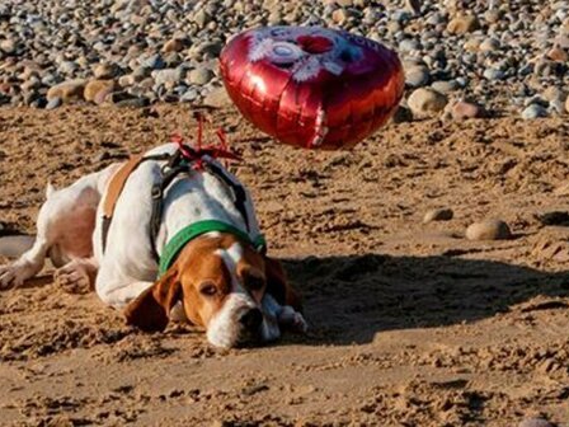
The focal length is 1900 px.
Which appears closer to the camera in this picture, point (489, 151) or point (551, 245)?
point (551, 245)

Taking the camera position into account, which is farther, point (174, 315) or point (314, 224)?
point (314, 224)

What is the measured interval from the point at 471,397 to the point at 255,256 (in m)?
1.18

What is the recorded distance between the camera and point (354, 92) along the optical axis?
28.1 ft

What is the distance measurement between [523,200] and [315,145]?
1828mm

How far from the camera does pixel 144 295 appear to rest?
7607mm

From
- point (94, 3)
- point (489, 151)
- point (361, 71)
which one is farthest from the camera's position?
point (94, 3)

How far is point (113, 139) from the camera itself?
1203 centimetres

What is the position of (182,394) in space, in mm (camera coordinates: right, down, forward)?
(-374, 662, 6962)

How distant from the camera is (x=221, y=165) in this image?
841 centimetres

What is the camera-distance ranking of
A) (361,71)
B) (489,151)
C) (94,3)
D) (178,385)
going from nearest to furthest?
(178,385) < (361,71) < (489,151) < (94,3)

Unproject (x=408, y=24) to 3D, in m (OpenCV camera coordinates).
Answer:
(1.00, -1.52, 15.33)

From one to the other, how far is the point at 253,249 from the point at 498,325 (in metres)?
1.05

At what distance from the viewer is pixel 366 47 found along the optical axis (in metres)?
8.83

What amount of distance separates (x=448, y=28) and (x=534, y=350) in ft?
25.9

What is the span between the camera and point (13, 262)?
8981 mm

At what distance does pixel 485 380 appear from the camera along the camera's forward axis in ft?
22.9

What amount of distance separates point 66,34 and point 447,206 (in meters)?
7.38

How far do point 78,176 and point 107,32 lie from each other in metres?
5.74

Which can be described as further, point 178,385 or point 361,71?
point 361,71

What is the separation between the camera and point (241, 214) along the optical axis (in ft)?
26.3

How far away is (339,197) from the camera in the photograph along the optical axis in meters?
10.4

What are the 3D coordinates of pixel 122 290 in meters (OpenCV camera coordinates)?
(-0.69, 0.33, 8.09)
